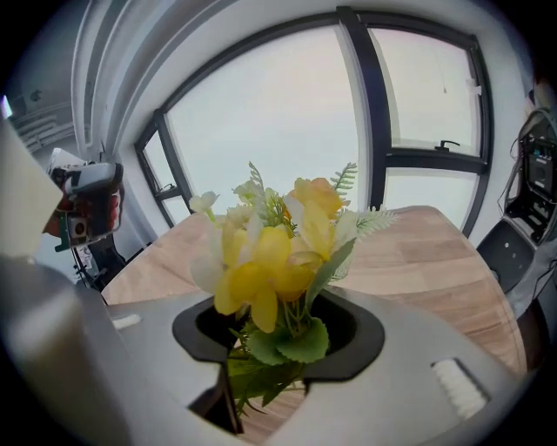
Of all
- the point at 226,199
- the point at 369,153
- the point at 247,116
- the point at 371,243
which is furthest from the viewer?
the point at 226,199

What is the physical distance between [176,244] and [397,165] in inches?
47.20

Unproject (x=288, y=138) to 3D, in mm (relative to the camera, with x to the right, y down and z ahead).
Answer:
(61, -486, 738)

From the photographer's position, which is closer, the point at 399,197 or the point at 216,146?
the point at 399,197

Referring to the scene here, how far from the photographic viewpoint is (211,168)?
105.2 centimetres

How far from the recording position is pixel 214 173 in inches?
42.14

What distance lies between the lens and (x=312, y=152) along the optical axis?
73.5 cm

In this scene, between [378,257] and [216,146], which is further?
[216,146]

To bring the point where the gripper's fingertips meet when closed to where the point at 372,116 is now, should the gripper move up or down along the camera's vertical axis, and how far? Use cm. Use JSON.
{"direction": "up", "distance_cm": 53.4}

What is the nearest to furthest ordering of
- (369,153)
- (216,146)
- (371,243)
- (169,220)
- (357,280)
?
(357,280), (371,243), (369,153), (216,146), (169,220)

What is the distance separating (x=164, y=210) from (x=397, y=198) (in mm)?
2760

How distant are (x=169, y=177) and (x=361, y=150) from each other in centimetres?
200.6

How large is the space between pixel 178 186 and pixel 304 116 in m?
1.357

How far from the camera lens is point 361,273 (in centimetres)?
25.1

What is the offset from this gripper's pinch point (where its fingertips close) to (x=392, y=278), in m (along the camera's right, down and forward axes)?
(0.251, 0.075, 0.108)

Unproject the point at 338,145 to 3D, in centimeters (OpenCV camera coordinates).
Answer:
(34.4, -42.3, 66.8)

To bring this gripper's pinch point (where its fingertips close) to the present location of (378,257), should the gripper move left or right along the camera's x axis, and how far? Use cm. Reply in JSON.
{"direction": "right", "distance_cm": 25.2}

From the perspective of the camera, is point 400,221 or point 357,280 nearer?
point 357,280

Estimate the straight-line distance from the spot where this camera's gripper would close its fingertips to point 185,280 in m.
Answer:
0.386

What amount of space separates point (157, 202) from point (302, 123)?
7.303 feet

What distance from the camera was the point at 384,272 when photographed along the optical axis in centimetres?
23.4

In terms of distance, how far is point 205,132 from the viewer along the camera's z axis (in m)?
0.885

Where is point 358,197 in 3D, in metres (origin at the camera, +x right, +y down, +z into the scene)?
(0.520, -0.137, 0.781)

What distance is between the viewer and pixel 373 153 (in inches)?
21.12

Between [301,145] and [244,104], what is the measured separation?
474mm

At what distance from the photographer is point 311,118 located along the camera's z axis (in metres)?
0.635

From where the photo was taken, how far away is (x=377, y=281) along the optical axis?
0.730 feet
